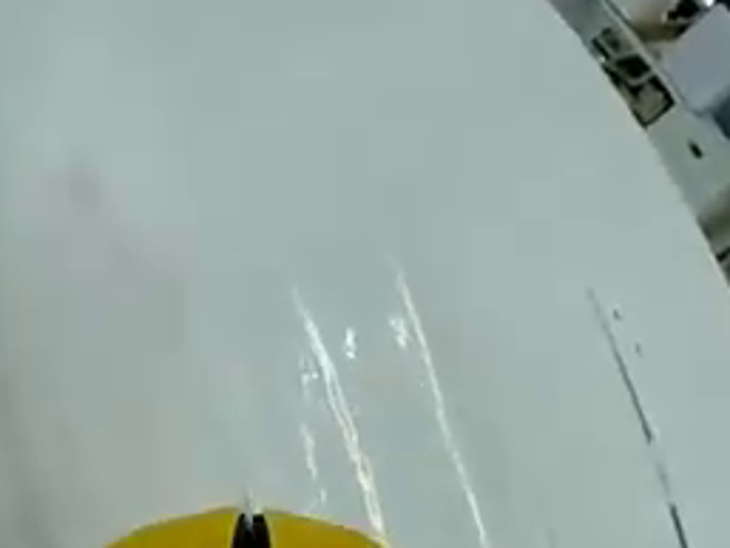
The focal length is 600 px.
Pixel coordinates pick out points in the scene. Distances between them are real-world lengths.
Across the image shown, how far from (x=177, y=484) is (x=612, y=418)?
1.016ft

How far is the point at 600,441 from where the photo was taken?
0.35 m

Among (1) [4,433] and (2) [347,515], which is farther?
(2) [347,515]

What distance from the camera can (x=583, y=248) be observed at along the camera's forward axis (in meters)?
0.48

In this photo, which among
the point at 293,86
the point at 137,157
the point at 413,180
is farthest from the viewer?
the point at 413,180

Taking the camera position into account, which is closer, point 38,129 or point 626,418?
point 38,129

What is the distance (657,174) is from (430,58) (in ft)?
1.94

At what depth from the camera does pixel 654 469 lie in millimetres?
393

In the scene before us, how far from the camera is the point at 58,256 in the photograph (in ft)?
0.59

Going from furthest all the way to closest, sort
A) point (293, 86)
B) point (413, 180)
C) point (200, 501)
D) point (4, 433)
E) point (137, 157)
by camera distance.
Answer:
point (413, 180) > point (293, 86) > point (137, 157) > point (200, 501) > point (4, 433)

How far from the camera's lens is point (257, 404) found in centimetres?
20.6

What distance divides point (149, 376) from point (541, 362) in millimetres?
241

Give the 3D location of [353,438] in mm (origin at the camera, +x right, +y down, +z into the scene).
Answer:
(-3, 64, 228)

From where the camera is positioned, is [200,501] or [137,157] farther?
[137,157]

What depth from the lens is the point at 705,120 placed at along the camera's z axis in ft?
7.31

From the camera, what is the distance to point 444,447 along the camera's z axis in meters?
0.26

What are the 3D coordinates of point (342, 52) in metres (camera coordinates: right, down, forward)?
(-0.012, -0.147, 0.382)

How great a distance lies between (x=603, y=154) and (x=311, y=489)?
626 millimetres

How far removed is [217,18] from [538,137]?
350mm

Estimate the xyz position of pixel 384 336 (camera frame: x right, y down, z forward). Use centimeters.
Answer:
(0.9, 2.8, 26.8)

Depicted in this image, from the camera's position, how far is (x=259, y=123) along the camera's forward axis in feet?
0.94

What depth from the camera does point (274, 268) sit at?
0.799 feet

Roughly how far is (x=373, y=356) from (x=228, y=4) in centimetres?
22.5
